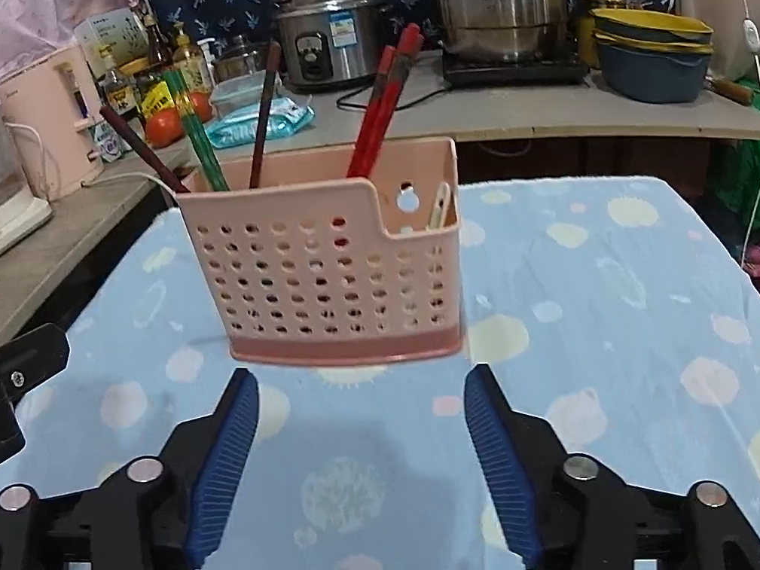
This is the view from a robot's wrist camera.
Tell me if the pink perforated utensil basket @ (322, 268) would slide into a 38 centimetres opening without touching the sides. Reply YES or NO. YES
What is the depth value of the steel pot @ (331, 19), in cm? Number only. 85.2
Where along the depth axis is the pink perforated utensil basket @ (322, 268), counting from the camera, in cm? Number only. 30.2
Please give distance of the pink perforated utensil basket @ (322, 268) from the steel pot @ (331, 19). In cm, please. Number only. 74.0
